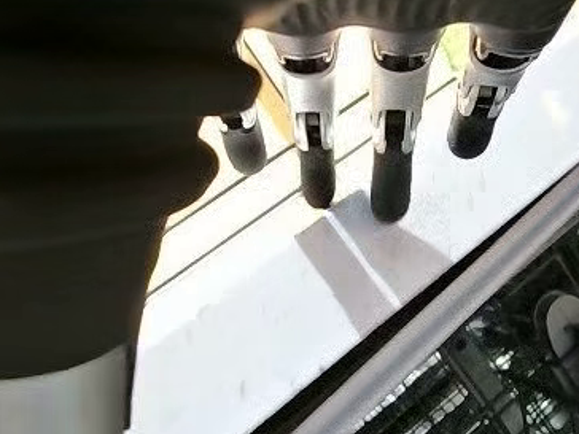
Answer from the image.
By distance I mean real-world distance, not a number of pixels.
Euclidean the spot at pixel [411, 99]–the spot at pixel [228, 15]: 9.2 centimeters
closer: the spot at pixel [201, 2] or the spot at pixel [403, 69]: the spot at pixel [201, 2]
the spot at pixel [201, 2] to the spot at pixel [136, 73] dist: 1.0 centimeters
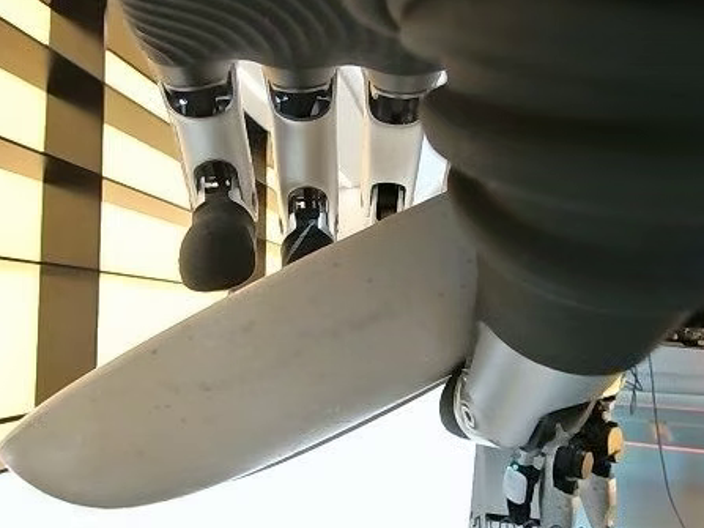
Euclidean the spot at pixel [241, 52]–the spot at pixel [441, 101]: 5.0 centimeters
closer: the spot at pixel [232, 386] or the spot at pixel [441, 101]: the spot at pixel [441, 101]
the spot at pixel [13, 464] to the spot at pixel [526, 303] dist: 11.4 centimeters
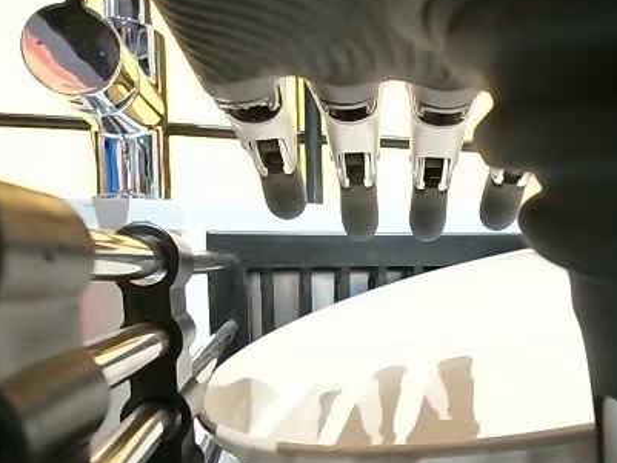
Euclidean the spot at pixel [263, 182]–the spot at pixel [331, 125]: 3.6 centimeters
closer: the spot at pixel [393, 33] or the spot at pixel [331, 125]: the spot at pixel [393, 33]
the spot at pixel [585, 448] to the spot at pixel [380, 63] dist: 7.5 centimeters
